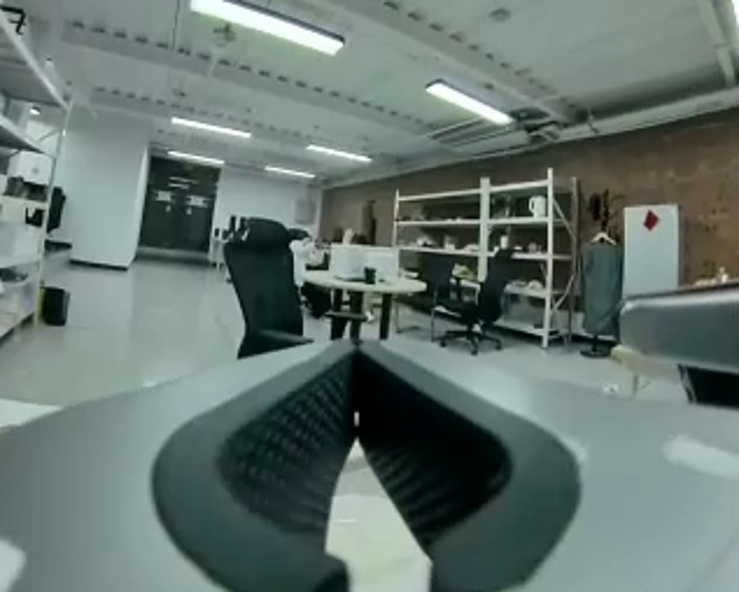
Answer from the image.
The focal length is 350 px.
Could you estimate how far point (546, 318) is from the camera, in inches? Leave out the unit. 140.4
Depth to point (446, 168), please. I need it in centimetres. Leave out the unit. 479.4
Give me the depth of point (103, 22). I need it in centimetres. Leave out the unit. 207.1
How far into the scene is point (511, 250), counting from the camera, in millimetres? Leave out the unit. 3857
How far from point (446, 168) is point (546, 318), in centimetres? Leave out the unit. 251.9
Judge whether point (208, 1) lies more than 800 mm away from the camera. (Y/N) Y
